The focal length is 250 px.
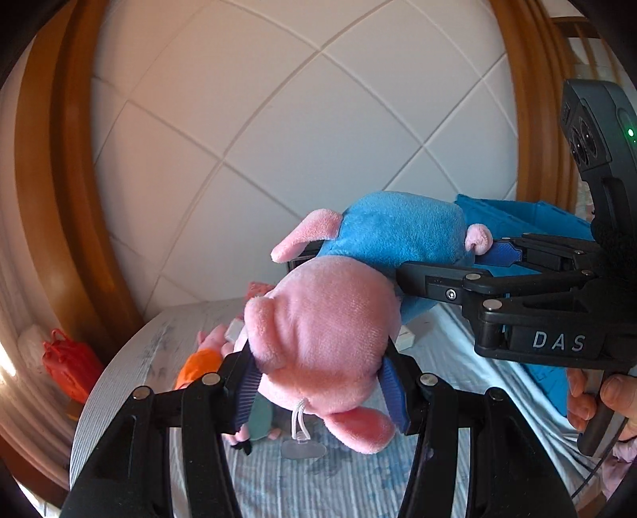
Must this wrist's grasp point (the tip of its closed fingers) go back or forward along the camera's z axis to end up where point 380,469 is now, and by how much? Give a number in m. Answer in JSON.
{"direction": "forward", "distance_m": 0.149}

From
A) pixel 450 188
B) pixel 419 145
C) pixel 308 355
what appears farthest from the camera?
pixel 450 188

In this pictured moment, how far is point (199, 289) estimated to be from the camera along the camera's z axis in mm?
740

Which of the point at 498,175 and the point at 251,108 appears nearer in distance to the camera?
the point at 251,108

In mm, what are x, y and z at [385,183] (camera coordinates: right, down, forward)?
(200, -256, 676)

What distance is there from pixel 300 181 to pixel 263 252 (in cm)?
23.6

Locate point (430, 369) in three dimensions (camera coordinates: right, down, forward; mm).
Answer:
(239, 212, 448)

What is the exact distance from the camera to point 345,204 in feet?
2.265

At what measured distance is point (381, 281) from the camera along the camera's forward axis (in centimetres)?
11.9

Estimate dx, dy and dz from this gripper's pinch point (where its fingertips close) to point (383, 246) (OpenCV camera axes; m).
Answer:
(0.036, -0.048, 0.001)

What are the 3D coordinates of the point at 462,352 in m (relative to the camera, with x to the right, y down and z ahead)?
(0.329, 0.188, 0.466)

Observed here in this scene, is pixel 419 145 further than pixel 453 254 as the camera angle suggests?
Yes

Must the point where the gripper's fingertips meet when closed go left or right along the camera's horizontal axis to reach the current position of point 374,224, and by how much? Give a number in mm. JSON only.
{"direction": "right", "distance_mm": 33}

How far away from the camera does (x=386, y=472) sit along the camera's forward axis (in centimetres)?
27.3

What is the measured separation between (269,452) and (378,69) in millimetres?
941

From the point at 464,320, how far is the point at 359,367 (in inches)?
22.98

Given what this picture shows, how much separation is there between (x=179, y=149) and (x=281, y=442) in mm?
740

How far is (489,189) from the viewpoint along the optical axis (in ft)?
2.359

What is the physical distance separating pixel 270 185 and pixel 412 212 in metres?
0.570

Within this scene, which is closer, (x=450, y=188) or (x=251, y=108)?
(x=251, y=108)

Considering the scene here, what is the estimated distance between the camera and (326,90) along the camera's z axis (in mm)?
538

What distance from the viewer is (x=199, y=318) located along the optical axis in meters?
0.676

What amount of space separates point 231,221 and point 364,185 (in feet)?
1.306

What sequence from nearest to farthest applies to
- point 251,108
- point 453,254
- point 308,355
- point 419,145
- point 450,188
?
point 308,355 < point 453,254 < point 251,108 < point 419,145 < point 450,188

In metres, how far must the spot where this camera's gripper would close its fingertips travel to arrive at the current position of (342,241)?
0.055

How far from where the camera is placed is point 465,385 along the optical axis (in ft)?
1.281

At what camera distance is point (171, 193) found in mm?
597
